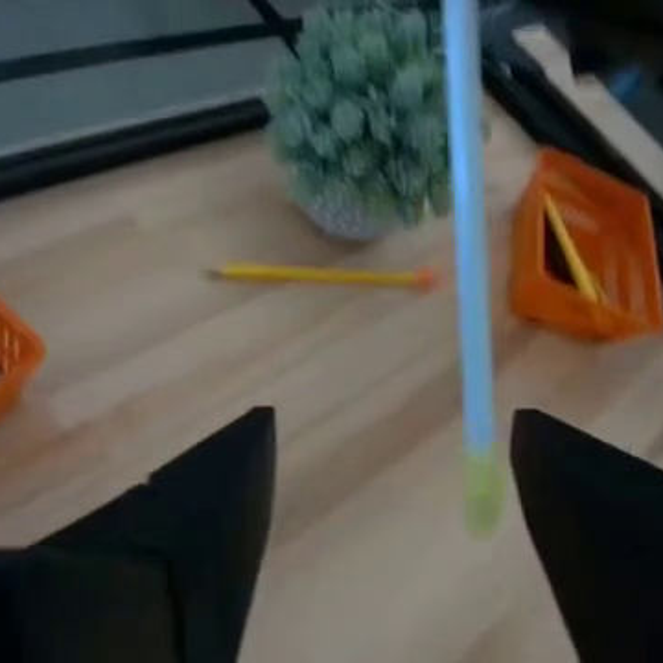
Query: So if I just push forward from here, do I pass within 30 mm of the spiky green potted plant at (363,113)? Return a boolean.
Result: false
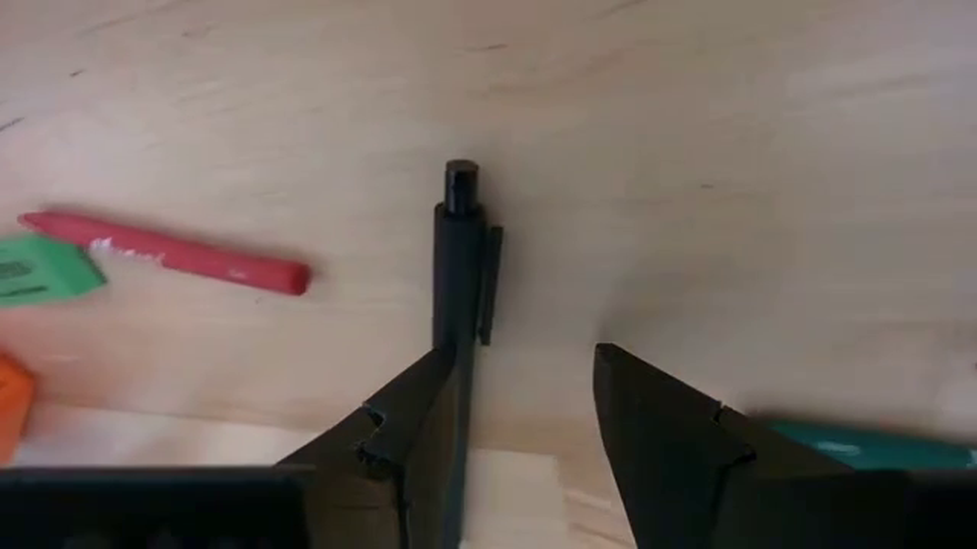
Query: So if I just push forward from here, do I pass within 40 mm of the black pen at (455,290)? Return a boolean.
Result: true
